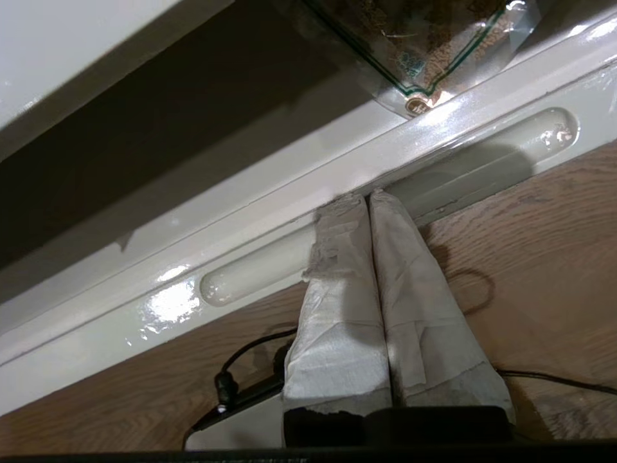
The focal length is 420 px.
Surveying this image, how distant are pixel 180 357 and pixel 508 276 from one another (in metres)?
0.621

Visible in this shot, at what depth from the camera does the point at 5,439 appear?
1.001 meters

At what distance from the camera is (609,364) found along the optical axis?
627 millimetres

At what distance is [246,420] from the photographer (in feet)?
1.701

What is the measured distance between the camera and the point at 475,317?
67.0 centimetres

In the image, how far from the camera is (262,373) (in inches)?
30.58

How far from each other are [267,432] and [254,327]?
27.4cm

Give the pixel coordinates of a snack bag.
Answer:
[427,44]

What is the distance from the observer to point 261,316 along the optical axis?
0.760 meters

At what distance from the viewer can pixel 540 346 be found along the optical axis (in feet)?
2.131

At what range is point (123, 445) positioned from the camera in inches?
35.62

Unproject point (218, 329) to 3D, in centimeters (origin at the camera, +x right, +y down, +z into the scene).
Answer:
(-16.7, 18.4, 78.7)

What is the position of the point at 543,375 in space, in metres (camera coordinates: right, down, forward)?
(0.390, 0.238, 0.659)

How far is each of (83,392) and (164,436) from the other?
202mm

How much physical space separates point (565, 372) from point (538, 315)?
109 millimetres
